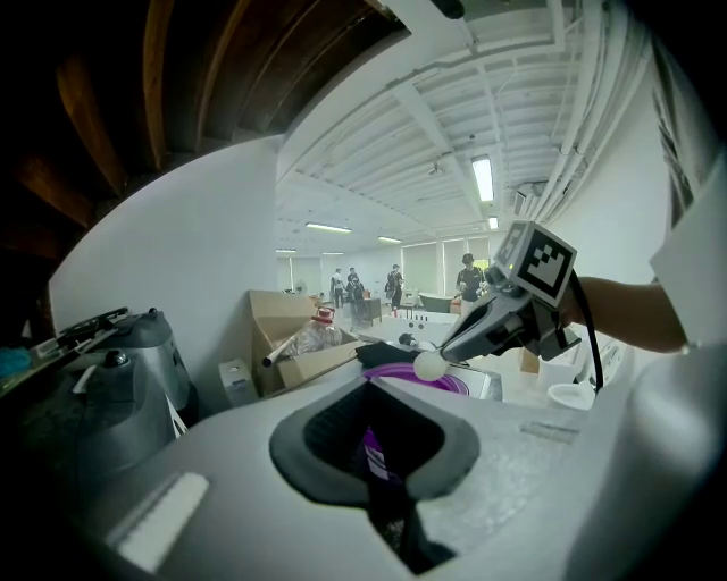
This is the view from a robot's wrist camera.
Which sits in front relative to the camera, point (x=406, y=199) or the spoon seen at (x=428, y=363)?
The spoon seen at (x=428, y=363) is nearer.
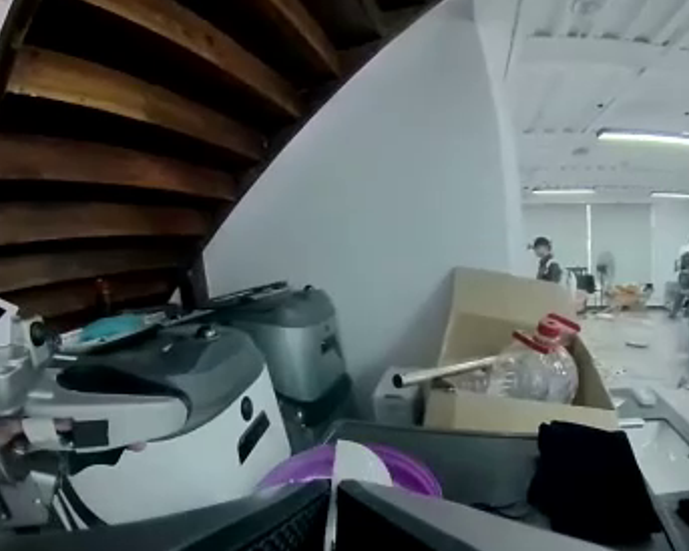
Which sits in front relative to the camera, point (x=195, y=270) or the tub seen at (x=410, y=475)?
The tub seen at (x=410, y=475) is nearer.
